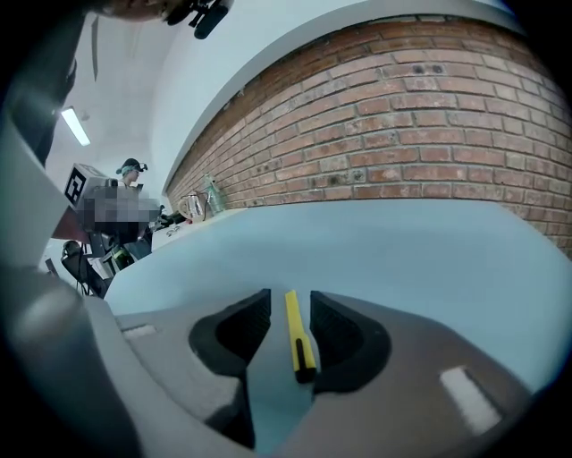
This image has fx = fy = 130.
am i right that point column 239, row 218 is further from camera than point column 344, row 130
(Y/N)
Y
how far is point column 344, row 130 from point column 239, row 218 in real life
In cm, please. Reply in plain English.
Point column 239, row 218 and point column 344, row 130 sit about 57.4cm from each other.
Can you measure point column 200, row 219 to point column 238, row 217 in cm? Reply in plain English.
The straight-line distance between point column 200, row 219 and point column 238, row 217 is 33.4cm.
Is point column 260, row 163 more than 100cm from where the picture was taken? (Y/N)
N
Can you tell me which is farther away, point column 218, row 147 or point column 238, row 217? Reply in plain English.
Comparing point column 218, row 147 with point column 238, row 217, the object at greater depth is point column 218, row 147.
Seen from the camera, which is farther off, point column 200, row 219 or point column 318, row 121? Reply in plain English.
Measured from the camera, the farther of point column 200, row 219 and point column 318, row 121 is point column 200, row 219.
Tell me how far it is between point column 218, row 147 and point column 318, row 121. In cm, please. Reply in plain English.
Between point column 218, row 147 and point column 318, row 121, the distance is 73.2cm.
